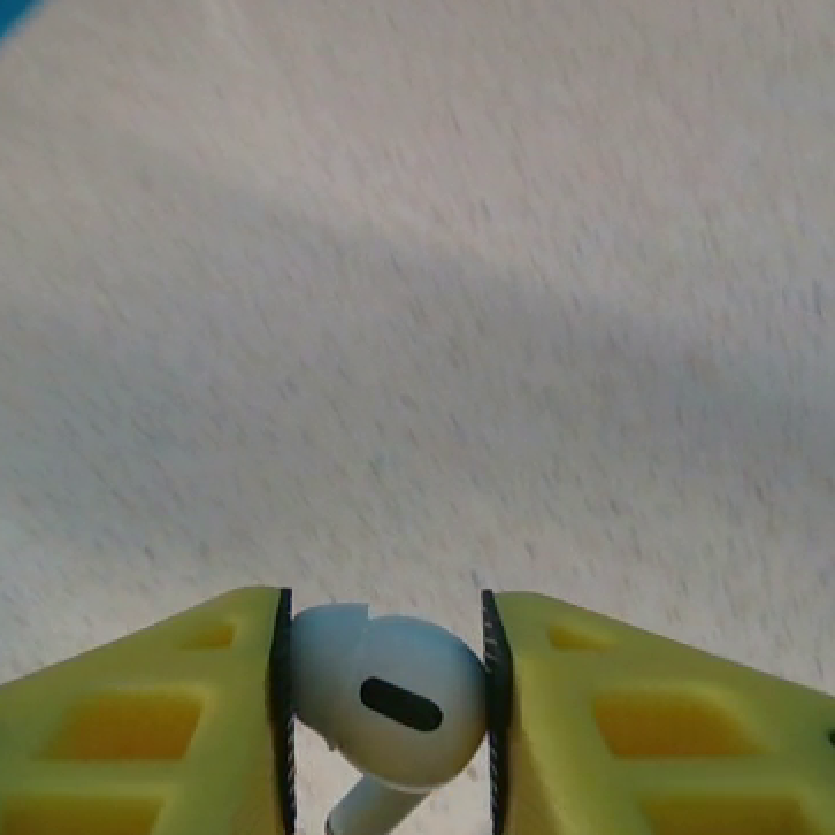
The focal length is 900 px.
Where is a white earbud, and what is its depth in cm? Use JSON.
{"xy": [387, 686], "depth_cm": 8.3}
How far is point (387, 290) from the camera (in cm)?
47.6
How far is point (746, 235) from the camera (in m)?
0.443
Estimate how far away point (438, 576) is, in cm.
38.7
